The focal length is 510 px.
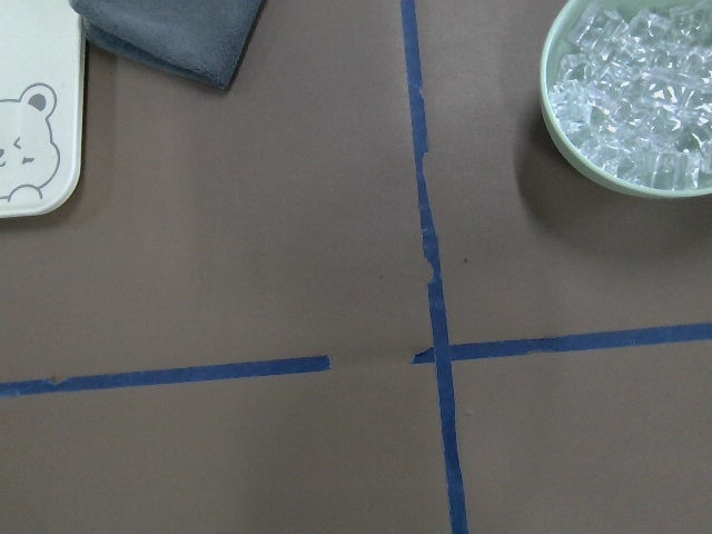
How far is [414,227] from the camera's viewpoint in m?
0.337

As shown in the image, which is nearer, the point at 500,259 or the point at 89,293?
the point at 500,259

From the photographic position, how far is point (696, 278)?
0.311 m

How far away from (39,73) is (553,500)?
1.524 ft

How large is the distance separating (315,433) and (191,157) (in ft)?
0.683

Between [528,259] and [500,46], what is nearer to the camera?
[528,259]

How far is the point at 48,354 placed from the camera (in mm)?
360

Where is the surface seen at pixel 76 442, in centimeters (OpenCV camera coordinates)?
(-19.1, 12.0, 34.9)

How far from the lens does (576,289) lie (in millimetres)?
319

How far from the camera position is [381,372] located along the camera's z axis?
1.076 feet

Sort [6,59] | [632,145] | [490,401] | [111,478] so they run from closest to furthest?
[632,145]
[490,401]
[111,478]
[6,59]

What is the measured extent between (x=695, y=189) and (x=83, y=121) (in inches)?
15.77

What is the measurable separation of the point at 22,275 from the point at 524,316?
35.0cm

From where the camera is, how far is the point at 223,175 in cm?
36.0

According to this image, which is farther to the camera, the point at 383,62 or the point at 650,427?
the point at 383,62

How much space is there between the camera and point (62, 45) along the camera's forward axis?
38.9 centimetres

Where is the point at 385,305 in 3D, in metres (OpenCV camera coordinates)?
(0.018, 0.026, 0.333)

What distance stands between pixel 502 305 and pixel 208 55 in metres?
0.261

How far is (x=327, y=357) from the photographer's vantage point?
1.095 feet

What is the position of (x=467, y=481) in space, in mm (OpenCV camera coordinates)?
(67, 131, 313)

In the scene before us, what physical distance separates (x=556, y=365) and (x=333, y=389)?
0.458ft

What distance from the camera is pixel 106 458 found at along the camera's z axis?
1.131ft

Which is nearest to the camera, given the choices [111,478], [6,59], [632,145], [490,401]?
[632,145]
